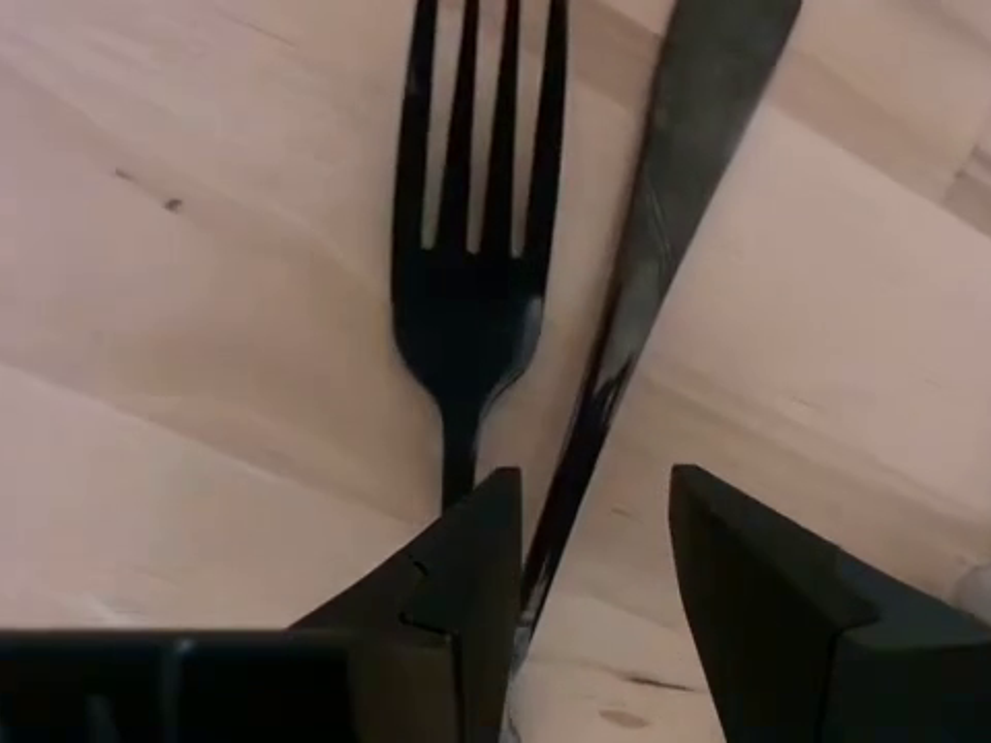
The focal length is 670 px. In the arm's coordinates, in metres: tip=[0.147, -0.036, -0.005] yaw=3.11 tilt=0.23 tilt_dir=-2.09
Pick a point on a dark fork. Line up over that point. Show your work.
Dark fork: pixel (465, 296)
Where the gripper would land: (596, 474)
Offset right in the image ≈ -0.022 m
Offset up in the image ≈ 0.030 m
Image right, in the arm's axes = (cos(yaw), sin(yaw)) = (cos(3.11), sin(3.11)) = (-1.000, 0.032)
Image up, in the arm's axes = (-sin(yaw), cos(yaw)) = (-0.032, -1.000)
Move = offset right · image right + offset up · image up = -0.022 · (-1.000, 0.032) + 0.030 · (-0.032, -1.000) = (0.021, -0.031) m
Goal = tip + move = (0.147, -0.036) + (0.021, -0.031) = (0.168, -0.067) m
Length of the move = √(0.021² + (-0.031)²) = 0.037 m
Lined up before the move (within 0.02 m)? 0.037 ≥ 0.02, so no
